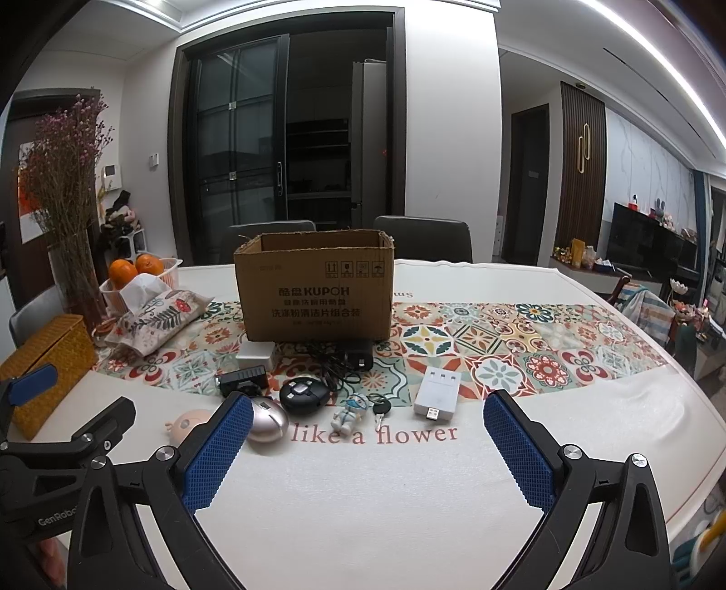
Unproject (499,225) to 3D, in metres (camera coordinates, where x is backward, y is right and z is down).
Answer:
(-3.376, 1.802, -1.183)

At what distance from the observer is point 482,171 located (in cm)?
141.1

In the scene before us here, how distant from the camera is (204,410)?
0.852 feet

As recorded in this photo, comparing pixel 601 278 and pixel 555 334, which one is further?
pixel 601 278

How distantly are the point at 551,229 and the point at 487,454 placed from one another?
2.926 metres

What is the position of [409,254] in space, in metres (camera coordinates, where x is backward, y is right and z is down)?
(-0.983, 0.152, -0.208)

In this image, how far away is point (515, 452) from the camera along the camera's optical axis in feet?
0.251

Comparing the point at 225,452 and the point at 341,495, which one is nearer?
the point at 225,452

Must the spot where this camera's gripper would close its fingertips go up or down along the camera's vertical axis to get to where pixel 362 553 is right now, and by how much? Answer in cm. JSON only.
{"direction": "down", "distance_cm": 15.7}

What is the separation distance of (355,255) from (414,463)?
26.6 centimetres

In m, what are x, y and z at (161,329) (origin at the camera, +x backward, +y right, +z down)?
(-0.398, -0.364, 0.030)

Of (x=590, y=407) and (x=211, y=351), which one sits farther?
(x=211, y=351)

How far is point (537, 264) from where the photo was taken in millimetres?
2676

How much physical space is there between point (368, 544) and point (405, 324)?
371 millimetres

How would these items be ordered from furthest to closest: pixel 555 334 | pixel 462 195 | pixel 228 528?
pixel 462 195, pixel 555 334, pixel 228 528

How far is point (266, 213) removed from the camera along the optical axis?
1.639 metres

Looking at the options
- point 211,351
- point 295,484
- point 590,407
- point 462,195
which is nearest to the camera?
point 295,484

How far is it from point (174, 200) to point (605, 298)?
388.0cm

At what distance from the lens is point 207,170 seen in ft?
4.831

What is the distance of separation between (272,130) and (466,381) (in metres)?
1.749

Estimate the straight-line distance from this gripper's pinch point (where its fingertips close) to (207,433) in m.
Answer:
0.076

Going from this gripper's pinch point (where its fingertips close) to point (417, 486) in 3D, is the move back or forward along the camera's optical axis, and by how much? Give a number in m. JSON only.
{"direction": "forward", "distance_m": 0.093}

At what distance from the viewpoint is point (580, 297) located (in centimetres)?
61.1

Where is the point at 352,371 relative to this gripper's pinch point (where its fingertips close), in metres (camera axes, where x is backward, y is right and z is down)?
(-0.238, -0.020, 0.042)

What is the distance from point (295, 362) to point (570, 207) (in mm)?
2997

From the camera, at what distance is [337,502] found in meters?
0.208

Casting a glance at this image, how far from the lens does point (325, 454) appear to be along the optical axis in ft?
0.840
